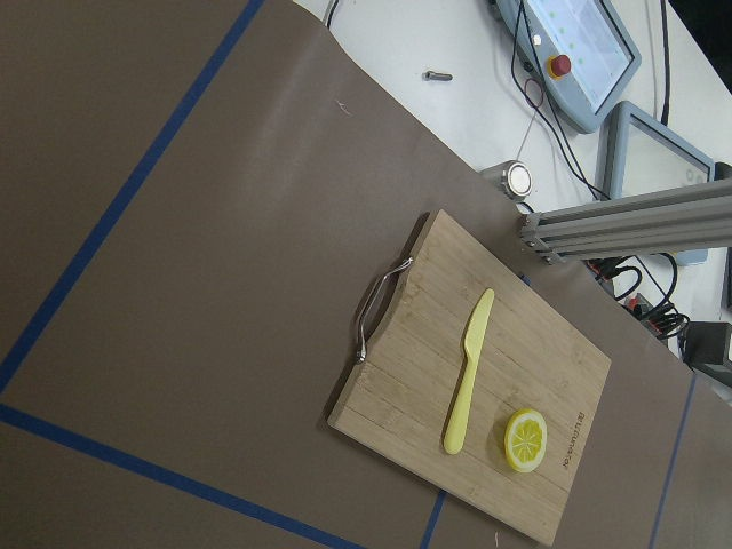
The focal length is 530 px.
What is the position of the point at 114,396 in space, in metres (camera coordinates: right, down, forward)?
(-0.183, 0.086, 0.386)

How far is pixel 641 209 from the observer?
500 millimetres

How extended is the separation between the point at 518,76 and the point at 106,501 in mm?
741

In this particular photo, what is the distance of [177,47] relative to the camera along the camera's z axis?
42.3cm

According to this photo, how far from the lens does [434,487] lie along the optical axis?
1.758 ft

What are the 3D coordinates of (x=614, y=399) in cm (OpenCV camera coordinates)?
(32.8, 16.2, 70.3)

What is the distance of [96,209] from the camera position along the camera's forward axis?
386mm

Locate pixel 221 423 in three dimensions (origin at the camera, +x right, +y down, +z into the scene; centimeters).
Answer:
(-11.6, 11.7, 42.6)

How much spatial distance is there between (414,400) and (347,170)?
8.96 inches

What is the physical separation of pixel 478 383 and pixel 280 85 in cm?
35.0

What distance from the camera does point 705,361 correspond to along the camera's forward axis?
0.972m

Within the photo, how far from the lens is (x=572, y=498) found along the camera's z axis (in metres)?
0.648

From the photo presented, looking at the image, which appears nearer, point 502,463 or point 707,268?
point 502,463

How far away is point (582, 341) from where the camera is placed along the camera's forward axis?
65.0 cm

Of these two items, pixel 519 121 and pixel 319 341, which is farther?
pixel 519 121

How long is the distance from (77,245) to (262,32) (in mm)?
237

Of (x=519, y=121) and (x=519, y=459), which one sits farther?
(x=519, y=121)

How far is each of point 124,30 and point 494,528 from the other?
589 millimetres

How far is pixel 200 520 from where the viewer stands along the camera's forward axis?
41.3 centimetres

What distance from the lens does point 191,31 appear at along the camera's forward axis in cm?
42.9

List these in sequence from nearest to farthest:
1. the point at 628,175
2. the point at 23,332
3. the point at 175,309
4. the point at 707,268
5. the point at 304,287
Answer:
1. the point at 23,332
2. the point at 175,309
3. the point at 304,287
4. the point at 628,175
5. the point at 707,268

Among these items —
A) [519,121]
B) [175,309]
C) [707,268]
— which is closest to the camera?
[175,309]

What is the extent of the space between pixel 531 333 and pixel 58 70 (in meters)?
0.508
